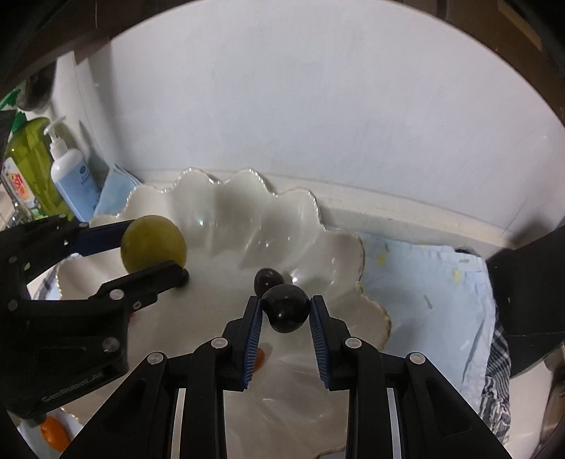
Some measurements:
which farther the dark round fruit at (285, 303) vs the light blue cloth at (434, 292) = the light blue cloth
the dark round fruit at (285, 303) breadth = 2.4 cm
